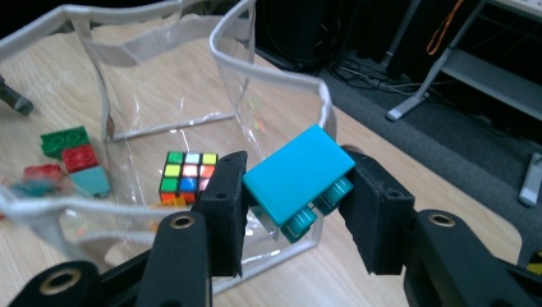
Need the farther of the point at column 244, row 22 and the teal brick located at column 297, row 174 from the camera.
The point at column 244, row 22
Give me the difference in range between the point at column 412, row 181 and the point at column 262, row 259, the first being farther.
~12.5 centimetres
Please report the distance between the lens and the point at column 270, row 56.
~179.8 centimetres
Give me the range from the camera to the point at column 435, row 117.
~179.4 centimetres
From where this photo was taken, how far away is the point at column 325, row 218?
~35.8 centimetres
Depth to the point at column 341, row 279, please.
~30.6 centimetres
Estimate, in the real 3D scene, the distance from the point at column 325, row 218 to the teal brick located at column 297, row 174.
~28.8 centimetres
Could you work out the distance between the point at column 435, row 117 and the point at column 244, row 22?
~184.6 centimetres
